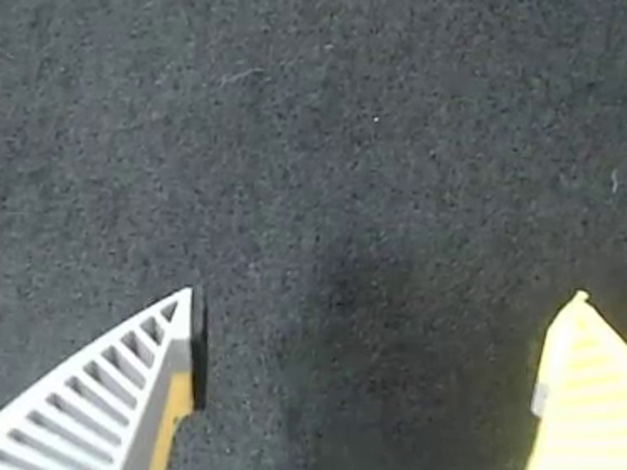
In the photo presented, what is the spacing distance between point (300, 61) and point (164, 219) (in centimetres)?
4.5

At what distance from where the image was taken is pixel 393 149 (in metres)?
0.158

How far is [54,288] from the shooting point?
16.2 cm

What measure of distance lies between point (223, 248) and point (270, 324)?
1.8 cm

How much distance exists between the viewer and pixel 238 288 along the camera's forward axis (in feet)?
0.518

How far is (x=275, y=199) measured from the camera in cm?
15.9

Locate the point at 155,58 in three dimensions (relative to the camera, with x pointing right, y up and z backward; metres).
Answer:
(-0.035, 0.039, -0.166)

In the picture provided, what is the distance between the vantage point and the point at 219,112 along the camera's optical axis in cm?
16.3

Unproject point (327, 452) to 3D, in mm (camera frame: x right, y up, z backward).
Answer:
(3, -42, -152)

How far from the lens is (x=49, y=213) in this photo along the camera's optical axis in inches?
6.45

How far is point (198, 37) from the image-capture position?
0.542ft

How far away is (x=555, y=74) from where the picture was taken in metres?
0.157

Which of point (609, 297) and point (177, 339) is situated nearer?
point (177, 339)

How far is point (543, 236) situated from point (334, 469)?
0.060m

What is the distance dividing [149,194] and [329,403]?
0.187 ft

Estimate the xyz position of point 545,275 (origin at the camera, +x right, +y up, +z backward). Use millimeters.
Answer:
(44, -8, -152)

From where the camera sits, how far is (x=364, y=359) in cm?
15.4

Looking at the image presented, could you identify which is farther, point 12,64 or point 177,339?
point 12,64

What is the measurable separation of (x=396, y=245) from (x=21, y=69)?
0.093m

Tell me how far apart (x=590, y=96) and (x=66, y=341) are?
117mm
